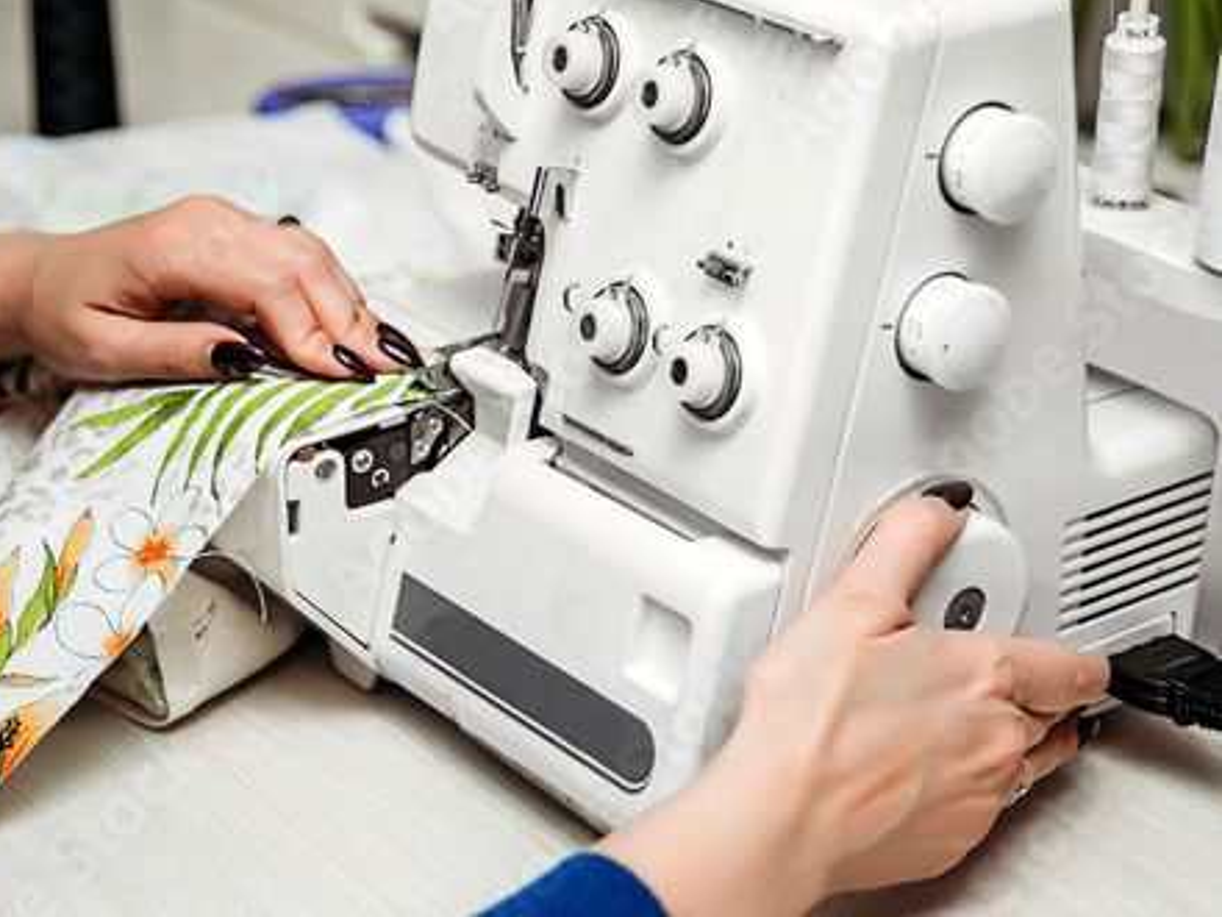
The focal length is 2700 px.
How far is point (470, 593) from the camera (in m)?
0.95
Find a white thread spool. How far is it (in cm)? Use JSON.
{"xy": [1128, 112], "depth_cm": 99.6}
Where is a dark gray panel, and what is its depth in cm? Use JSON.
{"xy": [526, 684], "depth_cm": 94.2}
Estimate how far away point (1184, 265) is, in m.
0.98
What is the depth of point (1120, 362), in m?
1.00
